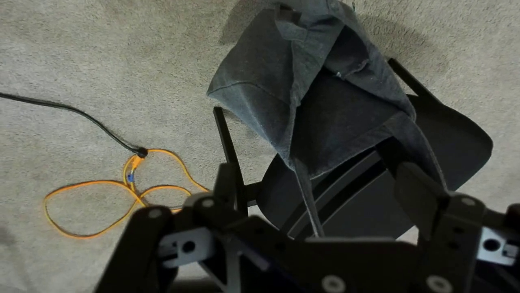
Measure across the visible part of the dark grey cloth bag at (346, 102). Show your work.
Physical size ~ 16.3 cm
Opposite edges: (276, 149), (392, 72)
Size in the image = sqrt((392 - 276)**2 + (149 - 72)**2) = 139 px
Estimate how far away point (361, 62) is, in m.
0.399
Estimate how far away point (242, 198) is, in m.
0.715
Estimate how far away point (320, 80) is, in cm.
46.0
